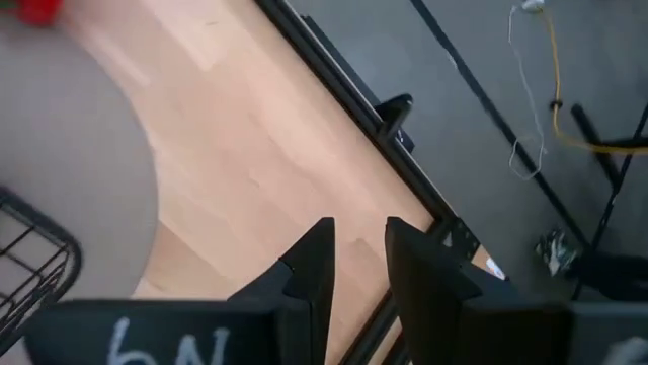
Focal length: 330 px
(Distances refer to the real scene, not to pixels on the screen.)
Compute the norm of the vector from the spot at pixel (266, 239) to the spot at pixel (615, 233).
135.7 inches

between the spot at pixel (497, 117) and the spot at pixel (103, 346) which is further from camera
the spot at pixel (497, 117)

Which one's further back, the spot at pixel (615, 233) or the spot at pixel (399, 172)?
the spot at pixel (615, 233)

